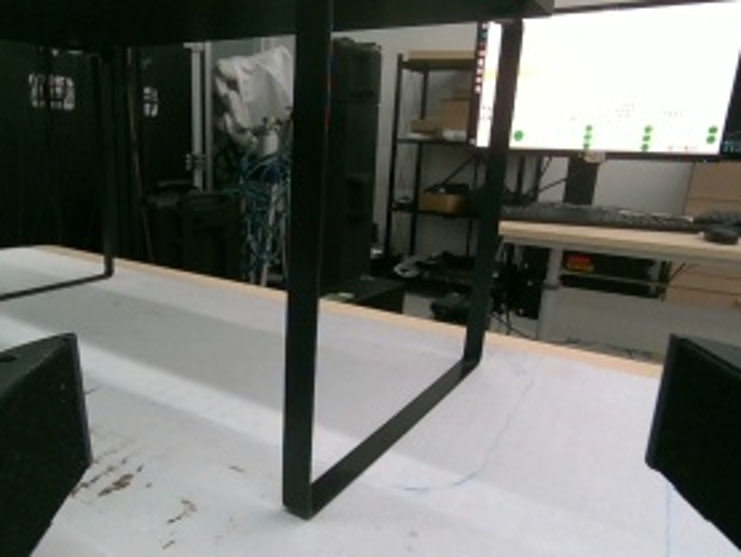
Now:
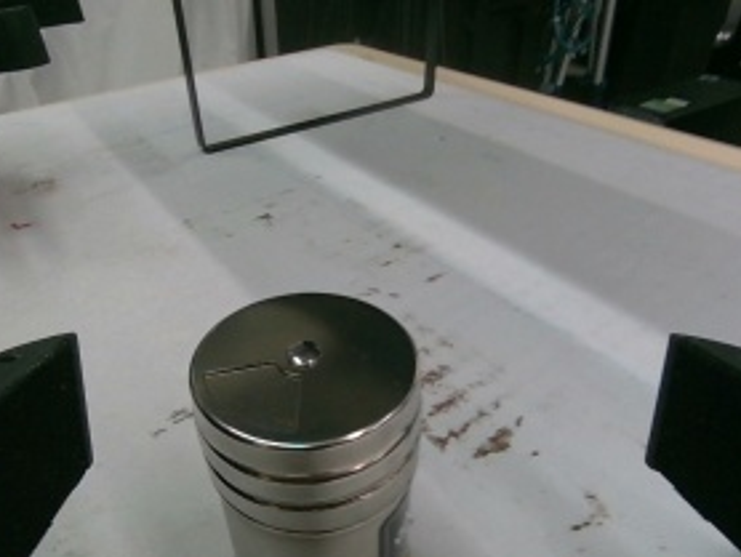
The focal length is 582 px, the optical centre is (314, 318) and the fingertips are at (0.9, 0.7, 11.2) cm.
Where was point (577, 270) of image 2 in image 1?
[205, 375]
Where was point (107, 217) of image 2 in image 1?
out of view
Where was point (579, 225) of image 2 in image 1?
[214, 349]
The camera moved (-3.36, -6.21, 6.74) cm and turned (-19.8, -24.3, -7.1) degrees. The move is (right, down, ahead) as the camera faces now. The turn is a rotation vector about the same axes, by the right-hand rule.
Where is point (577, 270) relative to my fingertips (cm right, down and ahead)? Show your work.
Same point in image 1: (205, 375)
Lens distortion: small
With the camera's turn undone = (205, 375) rotated by (19.8, 24.3, 7.1) degrees = (465, 169)
Parallax in x = 465 - 577 = -112 px
Pixels from centre = 465 - 314 = 151 px
Depth = (focal length * move right - pixels from centre * move ahead) / parallax = (582 * (-3.36) - 151 * 6.74) / (-112) = (-1955.52 - 1017.74) / (-112) = -2973.26 / (-112) = 26.5 cm
Right of the camera = (x - centre x) * depth / focal length = (577 - 314) * 26.5 / 582 = 12.0 cm
Down from the camera = (y - centre y) * depth / focal length = (270 - 318) * 26.5 / 582 = -2.2 cm
From the fingertips = (right, down, depth) - fingertips = (12.0, -2.2, 26.5) - (0.9, 0.7, 11.2) = (11.1, -2.9, 15.3) cm
Would closing now pinch that exact spot? no
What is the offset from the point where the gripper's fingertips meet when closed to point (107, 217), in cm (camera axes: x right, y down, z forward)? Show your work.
Same point in image 1: out of view, so can't triangulate
Depth ≈ 32.4 cm
Right of the camera = (x - centre x) * depth / focal length = (107 - 314) * 32.4 / 582 = -11.5 cm
Down from the camera = (y - centre y) * depth / focal length = (217 - 318) * 32.4 / 582 = -5.6 cm
From the fingertips = (right, down, depth) - fingertips = (-11.5, -5.6, 32.4) - (0.9, 0.7, 11.2) = (-12.4, -6.3, 21.2) cm
Would closing now pinch that exact spot? no
